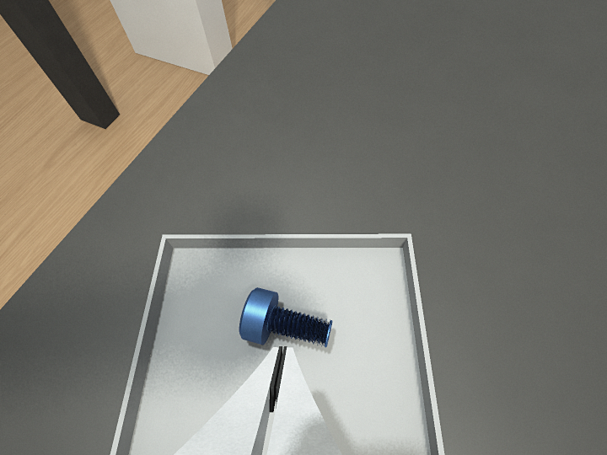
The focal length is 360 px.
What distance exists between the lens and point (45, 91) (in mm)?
1573

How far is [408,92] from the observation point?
401 millimetres

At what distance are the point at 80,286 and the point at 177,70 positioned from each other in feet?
5.127

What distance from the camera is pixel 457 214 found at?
321 mm

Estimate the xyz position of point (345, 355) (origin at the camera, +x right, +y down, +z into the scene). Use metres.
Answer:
(0.031, 0.094, 0.262)

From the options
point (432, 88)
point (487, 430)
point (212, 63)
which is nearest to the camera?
point (487, 430)

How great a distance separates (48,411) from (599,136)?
53.7 centimetres

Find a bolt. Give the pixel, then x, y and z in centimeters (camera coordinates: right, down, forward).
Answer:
[278, 320], at (-1.7, 6.5, 25.0)

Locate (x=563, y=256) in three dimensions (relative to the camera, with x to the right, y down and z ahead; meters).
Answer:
(0.216, 0.024, 0.297)

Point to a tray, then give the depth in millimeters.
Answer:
(308,276), 293 millimeters

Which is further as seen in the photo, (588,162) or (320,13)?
(320,13)

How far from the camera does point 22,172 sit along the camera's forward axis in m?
1.348

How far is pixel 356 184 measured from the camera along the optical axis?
34.1cm

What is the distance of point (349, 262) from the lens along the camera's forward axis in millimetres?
298

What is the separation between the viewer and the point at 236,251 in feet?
1.007

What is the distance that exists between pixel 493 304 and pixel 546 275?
54 mm

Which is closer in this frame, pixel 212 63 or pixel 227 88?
pixel 227 88

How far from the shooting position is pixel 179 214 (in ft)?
1.088

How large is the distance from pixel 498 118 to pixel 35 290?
18.39 inches
